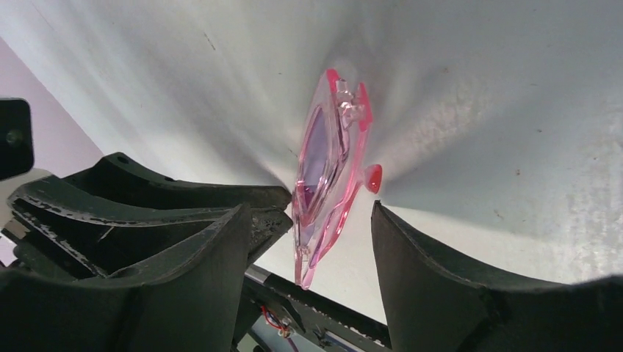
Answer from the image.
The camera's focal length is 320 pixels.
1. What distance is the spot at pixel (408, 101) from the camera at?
4.3 in
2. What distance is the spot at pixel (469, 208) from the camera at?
4.8 in
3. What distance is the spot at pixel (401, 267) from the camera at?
4.0 in
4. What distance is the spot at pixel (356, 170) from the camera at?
5.7 in
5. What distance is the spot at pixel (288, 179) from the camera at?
7.7 in
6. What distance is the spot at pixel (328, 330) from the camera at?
14.2 in
